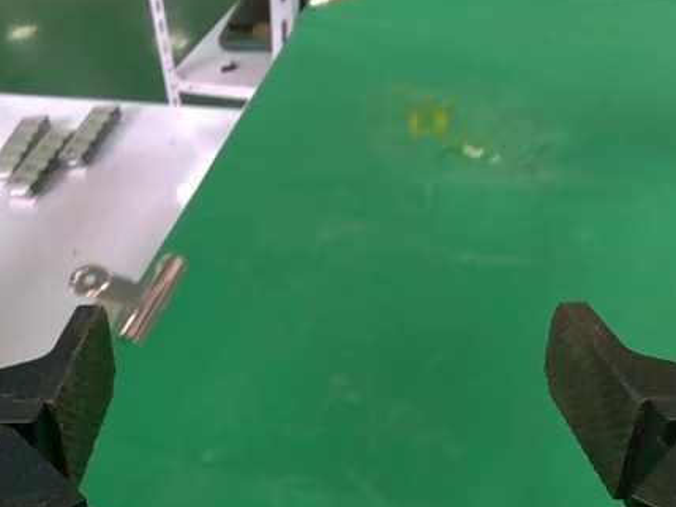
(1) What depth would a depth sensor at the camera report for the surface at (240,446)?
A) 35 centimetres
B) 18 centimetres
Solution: A
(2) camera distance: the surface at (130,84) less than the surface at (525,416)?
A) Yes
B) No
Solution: B
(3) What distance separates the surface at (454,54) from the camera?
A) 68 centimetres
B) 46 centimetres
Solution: A
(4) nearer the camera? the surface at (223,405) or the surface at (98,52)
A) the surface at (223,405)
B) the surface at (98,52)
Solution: A
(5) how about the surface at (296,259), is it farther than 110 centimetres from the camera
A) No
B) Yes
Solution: A
